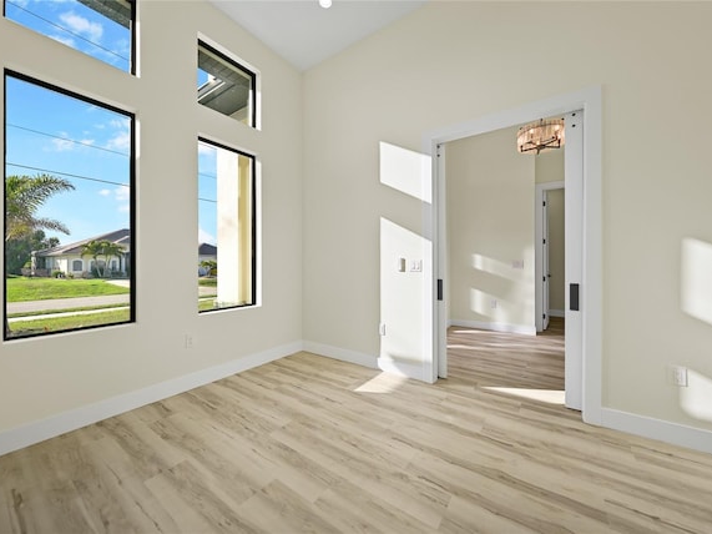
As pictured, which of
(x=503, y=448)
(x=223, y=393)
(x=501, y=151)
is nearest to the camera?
(x=503, y=448)

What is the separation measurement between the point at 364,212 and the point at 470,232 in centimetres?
294

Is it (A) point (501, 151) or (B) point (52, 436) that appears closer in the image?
(B) point (52, 436)

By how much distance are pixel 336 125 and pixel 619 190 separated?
2908 millimetres

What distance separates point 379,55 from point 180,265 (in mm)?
3018

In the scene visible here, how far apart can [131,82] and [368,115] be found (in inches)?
86.2

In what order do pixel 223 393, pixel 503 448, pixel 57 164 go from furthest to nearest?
pixel 223 393, pixel 57 164, pixel 503 448

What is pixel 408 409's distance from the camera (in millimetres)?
2431

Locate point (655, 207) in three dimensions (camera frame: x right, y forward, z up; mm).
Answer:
(2002, 1957, 395)

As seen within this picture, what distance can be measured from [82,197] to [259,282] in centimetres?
170

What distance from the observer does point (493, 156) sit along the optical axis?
5352mm

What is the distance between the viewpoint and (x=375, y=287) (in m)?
3.38

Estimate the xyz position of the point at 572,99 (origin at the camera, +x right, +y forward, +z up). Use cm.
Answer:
(164, 222, 126)

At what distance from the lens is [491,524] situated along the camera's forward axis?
135 centimetres

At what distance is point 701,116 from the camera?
5.98 ft

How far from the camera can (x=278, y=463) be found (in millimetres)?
1795

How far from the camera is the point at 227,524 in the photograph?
1.37m

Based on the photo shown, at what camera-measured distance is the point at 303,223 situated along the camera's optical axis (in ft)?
13.3

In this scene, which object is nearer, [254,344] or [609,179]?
[609,179]

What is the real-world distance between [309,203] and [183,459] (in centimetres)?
296

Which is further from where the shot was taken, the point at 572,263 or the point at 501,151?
the point at 501,151

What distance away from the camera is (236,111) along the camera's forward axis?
3381 millimetres

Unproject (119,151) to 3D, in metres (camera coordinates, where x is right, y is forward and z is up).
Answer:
(-1.95, 2.52, 0.95)
